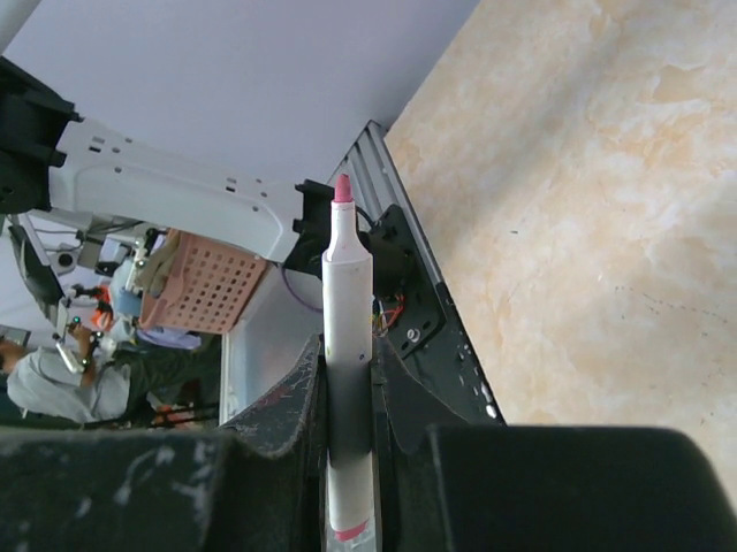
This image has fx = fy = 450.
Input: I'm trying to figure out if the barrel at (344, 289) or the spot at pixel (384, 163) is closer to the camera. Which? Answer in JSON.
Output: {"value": "barrel at (344, 289)"}
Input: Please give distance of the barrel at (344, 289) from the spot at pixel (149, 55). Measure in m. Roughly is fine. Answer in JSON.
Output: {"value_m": 0.63}
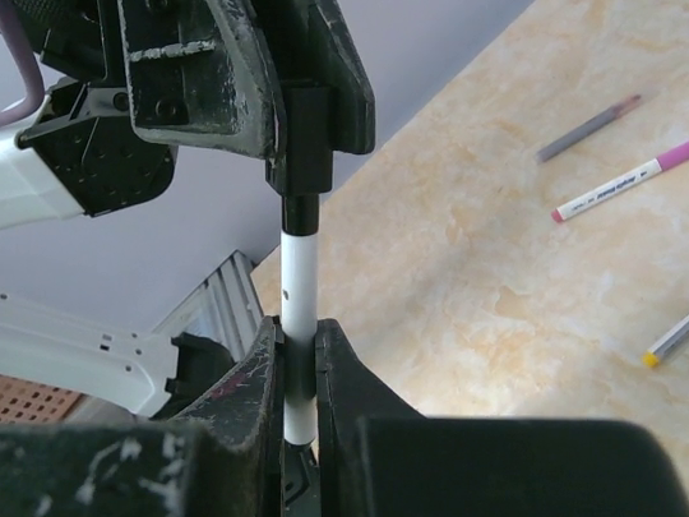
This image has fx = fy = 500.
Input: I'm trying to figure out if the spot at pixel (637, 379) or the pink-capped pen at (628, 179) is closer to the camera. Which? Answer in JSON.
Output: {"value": "spot at pixel (637, 379)"}
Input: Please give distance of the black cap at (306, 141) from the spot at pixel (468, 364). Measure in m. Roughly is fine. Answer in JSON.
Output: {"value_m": 0.39}
